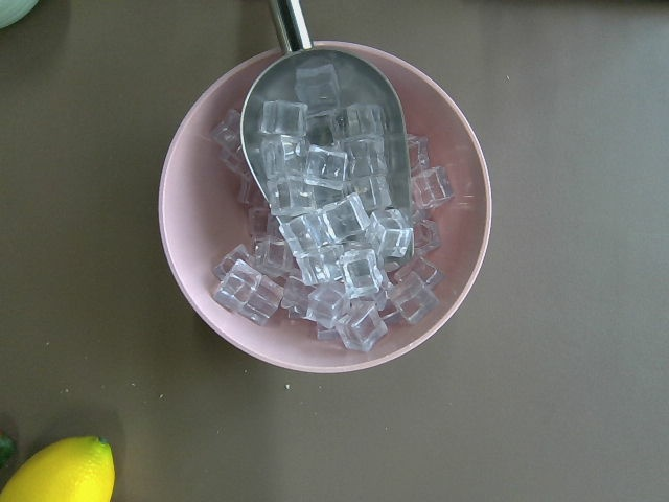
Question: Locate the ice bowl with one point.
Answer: column 324, row 203

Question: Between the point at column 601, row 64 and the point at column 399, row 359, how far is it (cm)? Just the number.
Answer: 29.3

